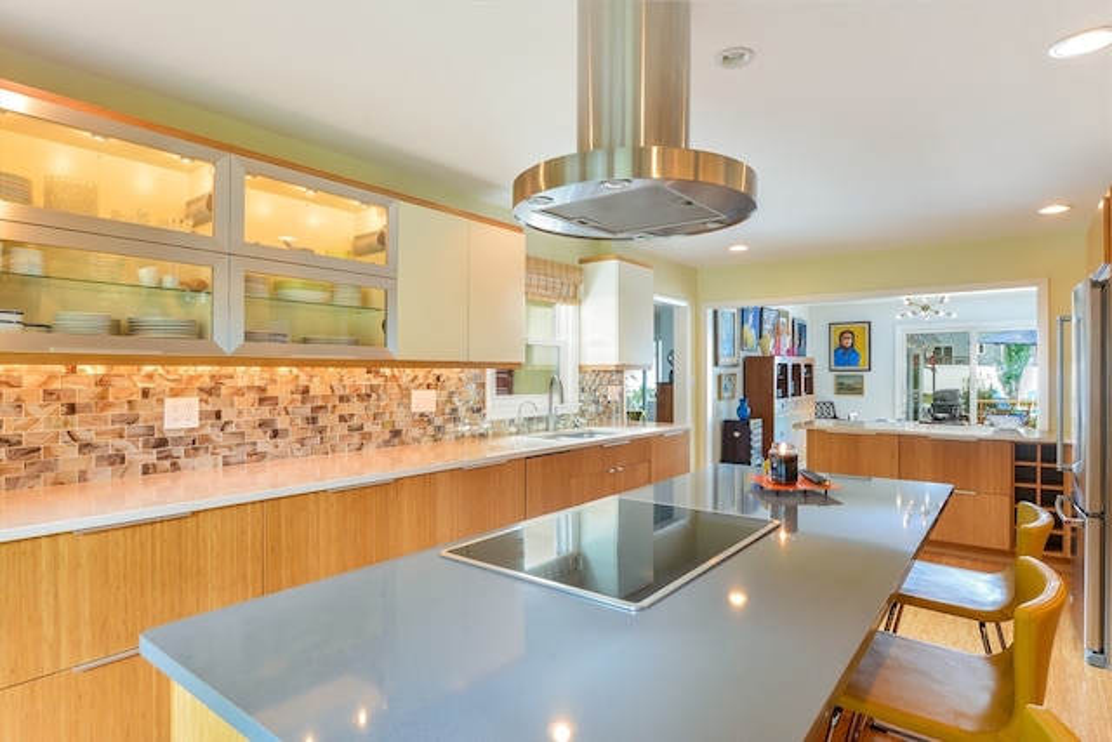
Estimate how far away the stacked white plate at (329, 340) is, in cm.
278.5
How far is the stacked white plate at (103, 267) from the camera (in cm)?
213.1
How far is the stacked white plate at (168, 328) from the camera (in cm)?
220.5
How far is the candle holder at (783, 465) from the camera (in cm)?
233.4
